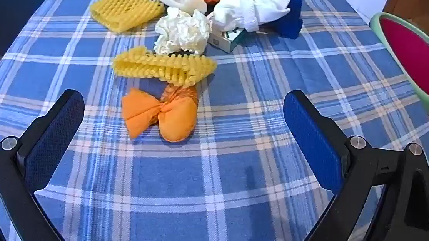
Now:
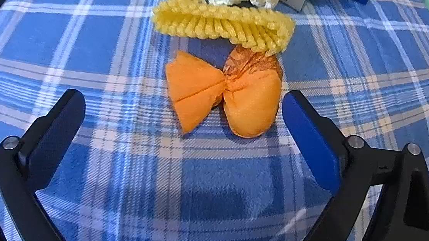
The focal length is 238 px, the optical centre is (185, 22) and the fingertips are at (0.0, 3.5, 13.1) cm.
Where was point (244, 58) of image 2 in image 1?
[172, 90]
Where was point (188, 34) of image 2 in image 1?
[134, 76]
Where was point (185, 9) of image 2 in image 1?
[132, 59]
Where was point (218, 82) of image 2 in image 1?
[154, 106]
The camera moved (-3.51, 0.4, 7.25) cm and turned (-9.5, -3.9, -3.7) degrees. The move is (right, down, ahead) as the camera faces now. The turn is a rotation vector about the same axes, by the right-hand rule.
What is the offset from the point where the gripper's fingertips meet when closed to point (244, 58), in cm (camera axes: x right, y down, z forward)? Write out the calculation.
Same point in image 1: (172, 90)
Lens distortion: small
Without the rotation = (172, 90) rotated by (9.5, 3.9, 3.7) degrees = (185, 48)
Disparity in x = 185 − 244 = -59 px
Pixels from centre = 185 − 185 = 0 px
Depth = (focal length × move right − pixels from centre × move ahead) ÷ disparity = (238 × (-3.51) − 0 × 7.25) ÷ (-59) = (-835.38 − 0) ÷ (-59) = -835.38 ÷ (-59) = 14.2 cm
Right of the camera = (x − centre x) × depth ÷ focal length = (244 − 185) × 14.2 ÷ 238 = 3.5 cm
Down from the camera = (y − centre y) × depth ÷ focal length = (58 − 22) × 14.2 ÷ 238 = 2.1 cm
Offset = (right, down, depth) − fingertips = (3.5, 2.1, 14.2) − (0.0, 3.5, 13.1) = (3.5, -1.4, 1.1) cm
Would the fingertips close on that exact spot? maybe
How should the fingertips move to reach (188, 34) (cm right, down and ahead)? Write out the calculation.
Same point in image 1: (134, 76)
Lens distortion: too large to triangulate
Estimated depth ≈ 14.1 cm
Right of the camera = (x − centre x) × depth ÷ focal length = (188 − 185) × 14.1 ÷ 238 = 0.2 cm
Down from the camera = (y − centre y) × depth ÷ focal length = (34 − 22) × 14.1 ÷ 238 = 0.7 cm
Offset = (right, down, depth) − fingertips = (0.2, 0.7, 14.1) − (0.0, 3.5, 13.1) = (0.2, -2.8, 1.0) cm
Would the fingertips close on that exact spot? no
